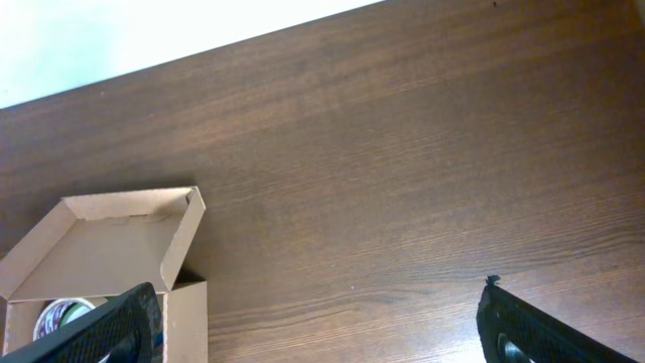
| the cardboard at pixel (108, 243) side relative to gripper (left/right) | Left |
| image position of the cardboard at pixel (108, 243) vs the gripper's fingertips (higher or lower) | Higher |
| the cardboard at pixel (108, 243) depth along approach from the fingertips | 27.5 cm |
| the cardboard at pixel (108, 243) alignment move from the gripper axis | Left: 27.6 cm, down: 17.8 cm |
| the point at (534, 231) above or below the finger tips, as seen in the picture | Above |
